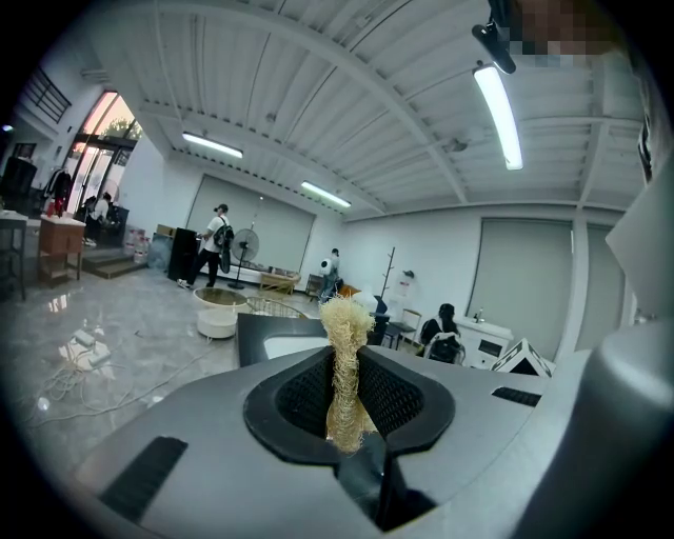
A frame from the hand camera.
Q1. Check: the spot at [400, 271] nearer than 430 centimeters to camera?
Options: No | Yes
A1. Yes

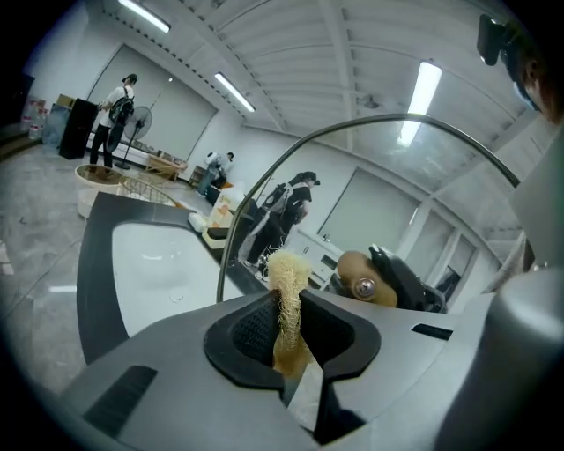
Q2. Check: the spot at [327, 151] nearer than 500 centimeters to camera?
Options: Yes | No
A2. Yes

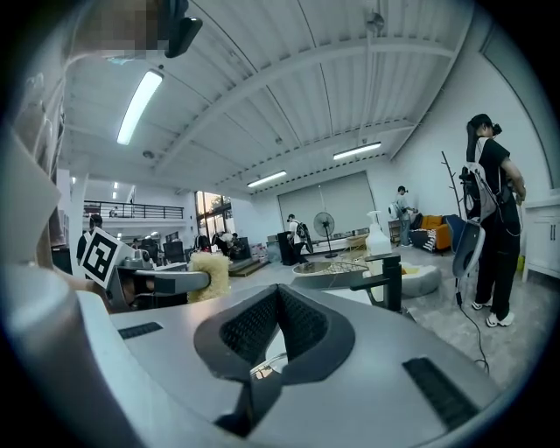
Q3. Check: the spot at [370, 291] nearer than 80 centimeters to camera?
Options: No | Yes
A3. Yes

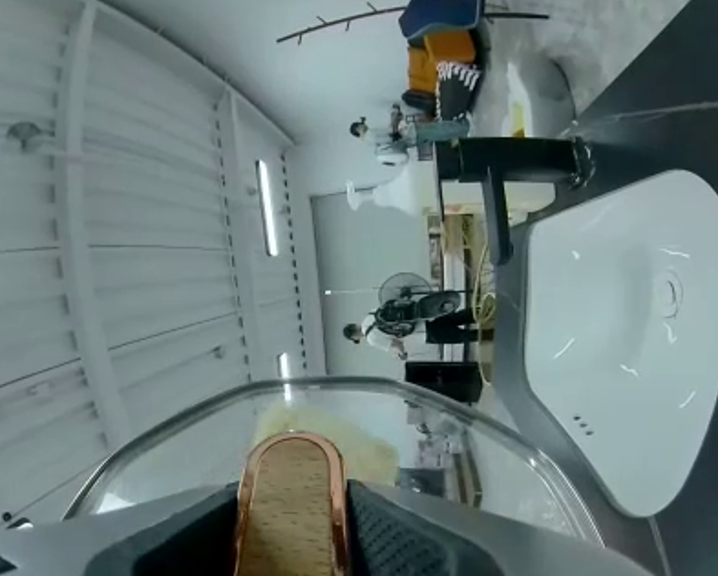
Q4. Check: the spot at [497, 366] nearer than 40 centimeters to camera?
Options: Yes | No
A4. No

